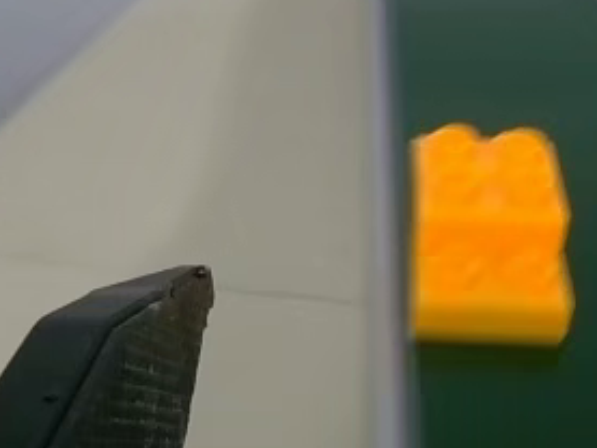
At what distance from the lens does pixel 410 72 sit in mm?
255

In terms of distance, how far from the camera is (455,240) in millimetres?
163

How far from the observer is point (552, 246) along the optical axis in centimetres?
15.9

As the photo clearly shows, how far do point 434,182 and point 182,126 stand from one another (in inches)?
8.97

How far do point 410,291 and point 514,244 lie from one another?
0.03 metres

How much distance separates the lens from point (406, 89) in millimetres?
246

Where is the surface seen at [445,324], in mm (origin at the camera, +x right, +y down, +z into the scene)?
(28, 19, 160)

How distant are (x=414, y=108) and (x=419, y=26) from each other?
0.06m

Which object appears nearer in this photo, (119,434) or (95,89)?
(119,434)

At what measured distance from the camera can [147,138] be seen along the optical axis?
377 millimetres

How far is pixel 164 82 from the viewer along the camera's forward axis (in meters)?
0.42

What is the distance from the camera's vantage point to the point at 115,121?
39.1 centimetres

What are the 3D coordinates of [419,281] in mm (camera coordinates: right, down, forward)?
(23, 11, 162)

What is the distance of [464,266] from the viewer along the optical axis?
0.533ft

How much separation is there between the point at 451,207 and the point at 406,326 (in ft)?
0.08
